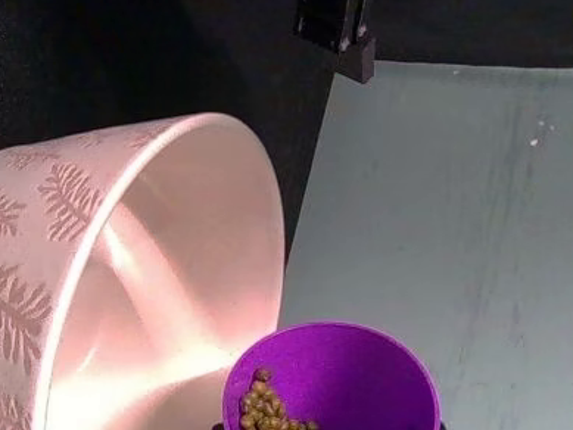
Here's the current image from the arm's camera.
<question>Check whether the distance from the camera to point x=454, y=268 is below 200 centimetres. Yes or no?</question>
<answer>Yes.</answer>
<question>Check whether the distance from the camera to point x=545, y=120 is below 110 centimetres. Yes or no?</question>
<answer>Yes.</answer>
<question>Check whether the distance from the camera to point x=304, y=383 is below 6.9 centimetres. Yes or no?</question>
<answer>No.</answer>
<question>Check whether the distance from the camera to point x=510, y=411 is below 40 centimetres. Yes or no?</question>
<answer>No.</answer>
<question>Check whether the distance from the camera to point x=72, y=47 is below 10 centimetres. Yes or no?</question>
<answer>No.</answer>
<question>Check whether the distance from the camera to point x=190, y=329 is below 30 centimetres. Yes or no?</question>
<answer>Yes.</answer>
